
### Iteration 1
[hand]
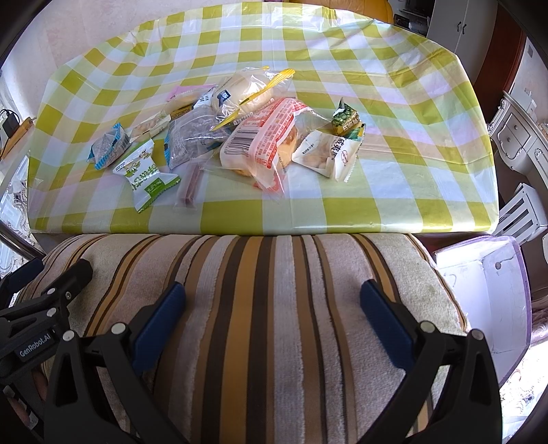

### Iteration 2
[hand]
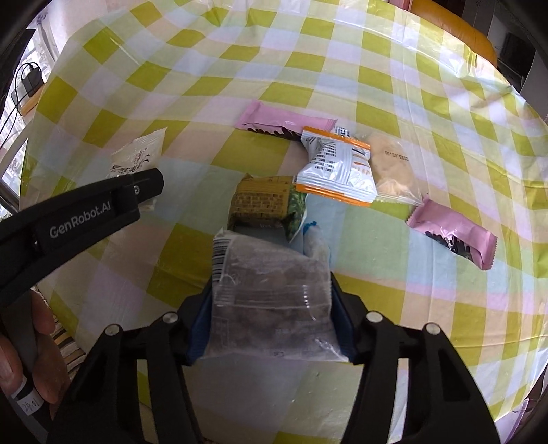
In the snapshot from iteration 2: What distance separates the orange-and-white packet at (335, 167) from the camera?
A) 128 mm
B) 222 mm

A)


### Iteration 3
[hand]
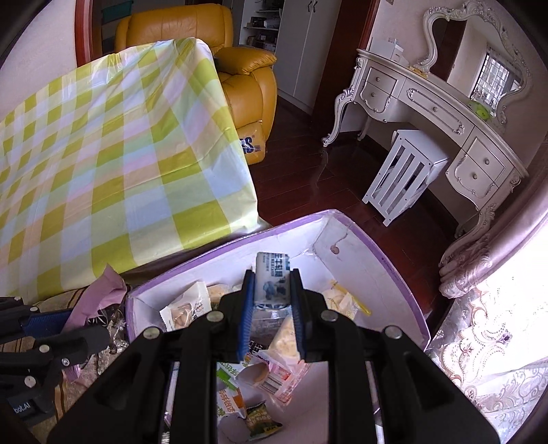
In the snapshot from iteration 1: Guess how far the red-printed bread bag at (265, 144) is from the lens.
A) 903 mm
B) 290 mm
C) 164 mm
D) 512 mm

C)

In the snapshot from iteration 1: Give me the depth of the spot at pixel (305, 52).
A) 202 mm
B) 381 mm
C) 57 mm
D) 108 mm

B)

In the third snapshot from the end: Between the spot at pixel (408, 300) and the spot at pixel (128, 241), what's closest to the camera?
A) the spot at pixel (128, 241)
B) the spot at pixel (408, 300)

B)

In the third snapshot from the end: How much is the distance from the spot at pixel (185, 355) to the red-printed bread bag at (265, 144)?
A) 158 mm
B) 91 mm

A)

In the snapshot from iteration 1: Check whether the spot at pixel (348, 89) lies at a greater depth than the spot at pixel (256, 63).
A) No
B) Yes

A)

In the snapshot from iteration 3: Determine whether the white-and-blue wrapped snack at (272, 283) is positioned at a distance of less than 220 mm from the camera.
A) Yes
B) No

A)

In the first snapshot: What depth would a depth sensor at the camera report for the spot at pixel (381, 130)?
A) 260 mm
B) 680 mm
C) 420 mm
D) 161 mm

A)

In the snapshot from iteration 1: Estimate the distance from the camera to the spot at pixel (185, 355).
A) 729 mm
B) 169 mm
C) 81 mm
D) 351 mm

C)

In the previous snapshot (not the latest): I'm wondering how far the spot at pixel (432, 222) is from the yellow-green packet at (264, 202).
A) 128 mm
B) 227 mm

A)

